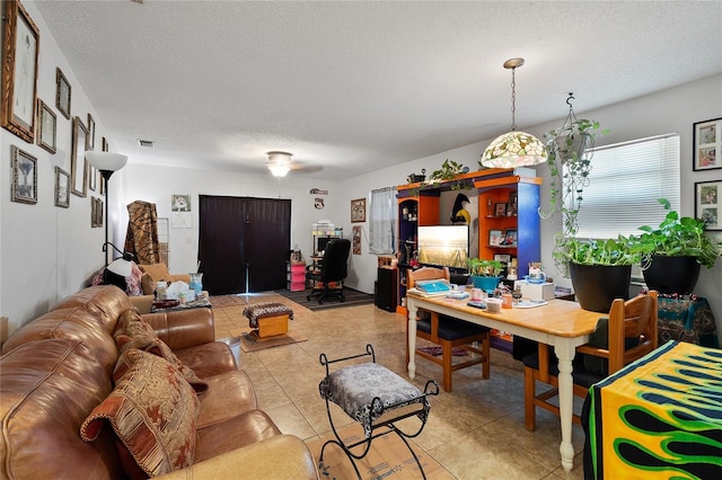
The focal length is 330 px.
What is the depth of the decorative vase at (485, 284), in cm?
254.3
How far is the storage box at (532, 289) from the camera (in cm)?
257.0
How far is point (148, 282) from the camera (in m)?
3.303
